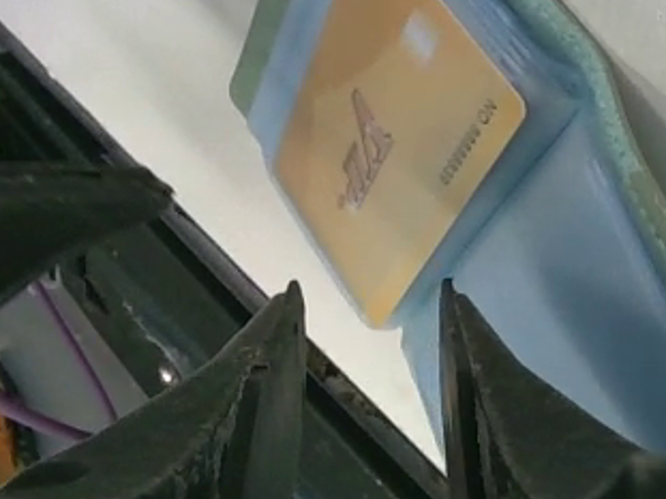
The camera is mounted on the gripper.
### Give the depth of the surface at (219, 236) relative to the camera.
roughly 30.5 centimeters

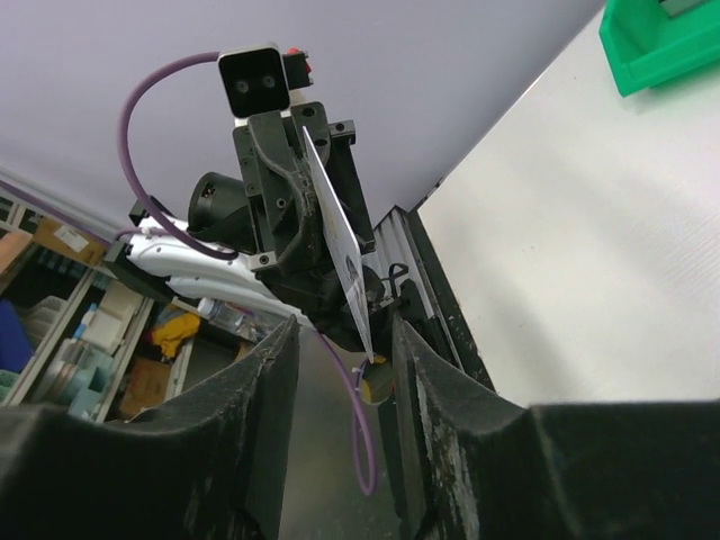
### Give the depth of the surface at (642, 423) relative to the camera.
roughly 3.3 centimeters

